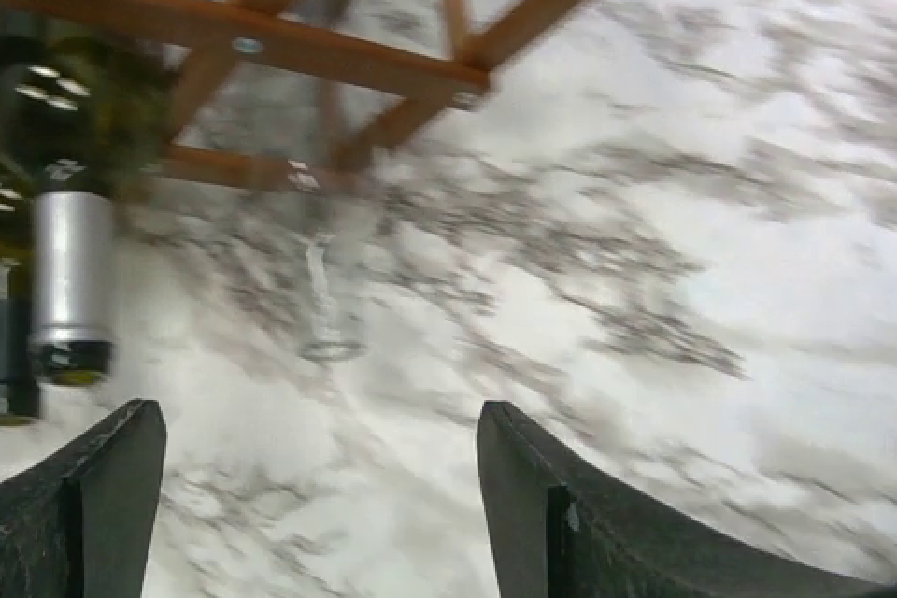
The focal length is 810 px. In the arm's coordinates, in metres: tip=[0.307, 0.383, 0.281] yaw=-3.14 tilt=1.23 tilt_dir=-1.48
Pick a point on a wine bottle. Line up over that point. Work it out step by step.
Wine bottle: pixel (60, 126)
Going straight down, the gripper lands at: (471, 536)
Offset right in the image: about -0.132 m
Offset up in the image: about 0.141 m
Image right, in the arm's axes = (cos(yaw), sin(yaw)) = (cos(-3.14), sin(-3.14)) = (-1.000, -0.002)
Image up, in the arm's axes = (-sin(yaw), cos(yaw)) = (0.002, -1.000)
Move = offset right * image right + offset up * image up = -0.132 * (-1.000, -0.002) + 0.141 * (0.002, -1.000) = (0.132, -0.141) m
Target = tip + move = (0.307, 0.383) + (0.132, -0.141) = (0.439, 0.242) m
Length of the move = sqrt(0.132^2 + (-0.141)^2) = 0.193 m
Already lined up (within 0.02 m)? 0.193 >= 0.02, so no
